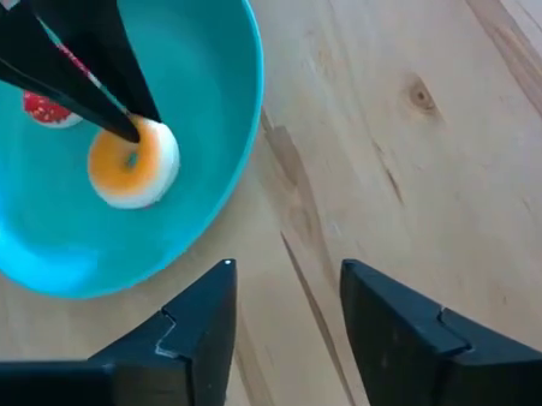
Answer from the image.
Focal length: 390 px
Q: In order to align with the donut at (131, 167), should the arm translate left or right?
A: Left.
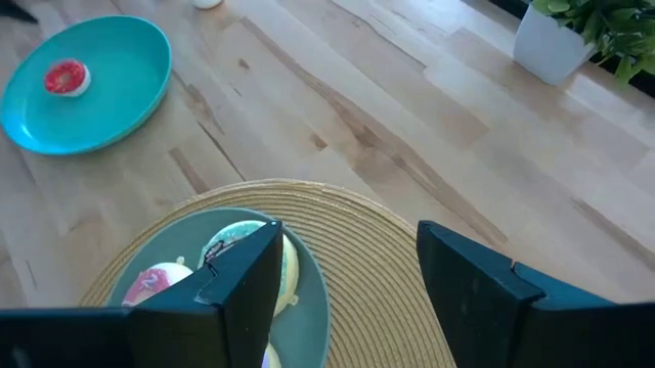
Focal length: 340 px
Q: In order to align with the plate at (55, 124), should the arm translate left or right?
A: Left.
